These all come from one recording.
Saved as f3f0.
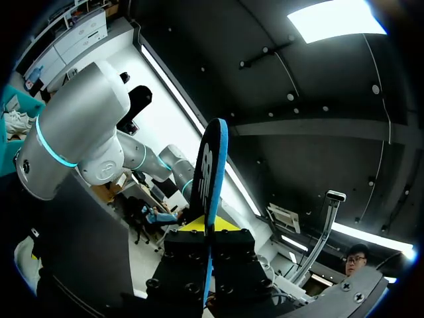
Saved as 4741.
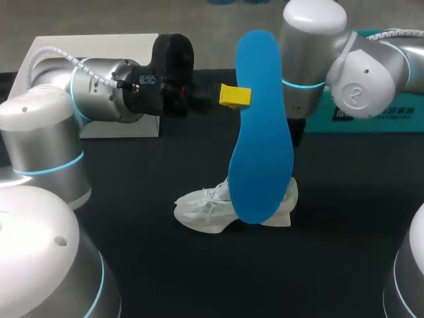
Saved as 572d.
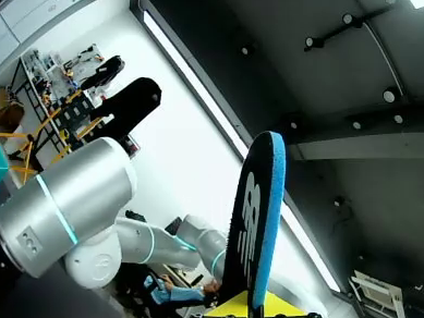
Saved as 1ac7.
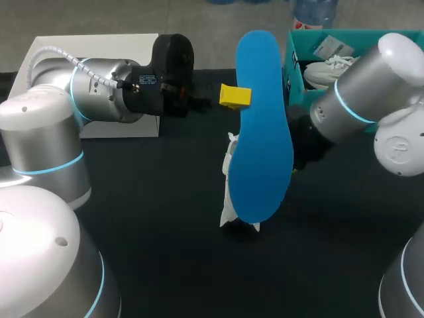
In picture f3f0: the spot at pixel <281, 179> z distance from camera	3.25 meters
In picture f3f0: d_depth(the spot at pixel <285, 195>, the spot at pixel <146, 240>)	1.17 meters
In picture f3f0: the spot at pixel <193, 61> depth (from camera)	2.66 meters
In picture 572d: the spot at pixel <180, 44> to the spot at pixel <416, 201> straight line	3.58 meters
